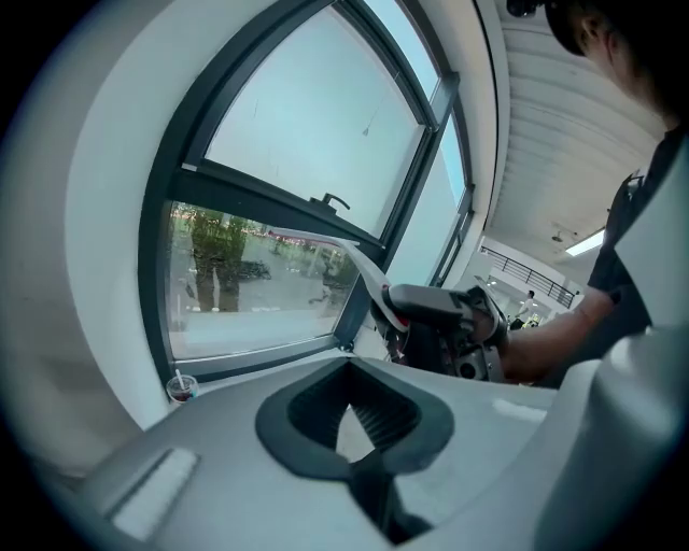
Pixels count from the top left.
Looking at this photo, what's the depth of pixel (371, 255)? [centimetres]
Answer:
84.5
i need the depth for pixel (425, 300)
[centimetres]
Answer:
13.6
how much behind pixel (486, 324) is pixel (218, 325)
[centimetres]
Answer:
39.2
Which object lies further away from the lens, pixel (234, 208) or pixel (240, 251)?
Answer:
pixel (240, 251)
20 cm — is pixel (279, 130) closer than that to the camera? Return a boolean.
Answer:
False
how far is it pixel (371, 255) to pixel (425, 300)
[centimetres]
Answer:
72.2
